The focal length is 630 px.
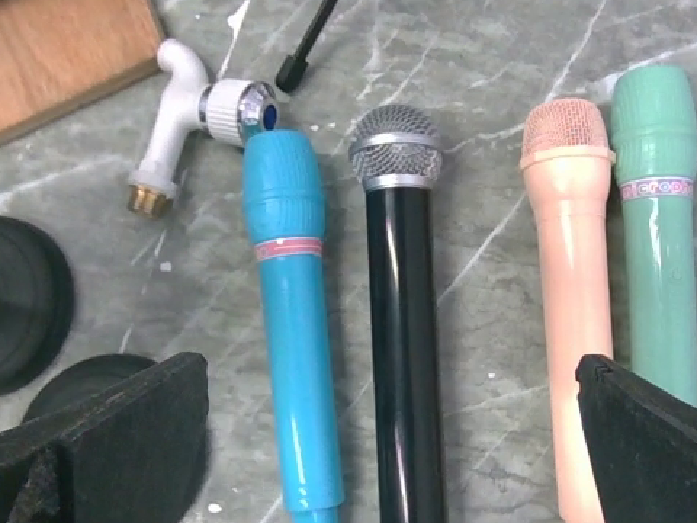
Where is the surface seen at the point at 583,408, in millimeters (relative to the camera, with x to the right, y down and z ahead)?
(55, 34, 140)

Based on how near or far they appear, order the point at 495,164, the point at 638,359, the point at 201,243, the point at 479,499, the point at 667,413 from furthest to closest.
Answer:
the point at 201,243
the point at 495,164
the point at 479,499
the point at 638,359
the point at 667,413

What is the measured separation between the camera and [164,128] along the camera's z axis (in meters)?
0.381

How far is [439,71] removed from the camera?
377 millimetres

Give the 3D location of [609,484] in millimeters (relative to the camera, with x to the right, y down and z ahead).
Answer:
(52, 44, 118)

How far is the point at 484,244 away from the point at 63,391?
25.3 cm

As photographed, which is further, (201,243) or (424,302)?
(201,243)

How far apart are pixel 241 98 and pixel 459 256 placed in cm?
14.9

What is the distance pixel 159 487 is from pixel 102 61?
34.8cm

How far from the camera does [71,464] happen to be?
94 millimetres

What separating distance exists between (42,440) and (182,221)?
30.6 cm

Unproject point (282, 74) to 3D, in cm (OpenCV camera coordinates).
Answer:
(-3.8, -10.9, 38.0)

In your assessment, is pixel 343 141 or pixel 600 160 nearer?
pixel 600 160

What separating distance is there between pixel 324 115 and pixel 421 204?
0.318ft

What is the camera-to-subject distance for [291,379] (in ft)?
1.073

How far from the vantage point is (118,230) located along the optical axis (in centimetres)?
39.9

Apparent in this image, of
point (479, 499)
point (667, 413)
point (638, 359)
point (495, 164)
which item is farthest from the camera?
point (495, 164)

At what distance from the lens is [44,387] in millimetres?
376

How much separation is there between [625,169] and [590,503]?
6.64 inches

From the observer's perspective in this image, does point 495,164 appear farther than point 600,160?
Yes

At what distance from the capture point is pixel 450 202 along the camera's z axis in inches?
14.20

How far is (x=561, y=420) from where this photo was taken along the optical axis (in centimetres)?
30.3

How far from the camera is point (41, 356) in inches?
15.13
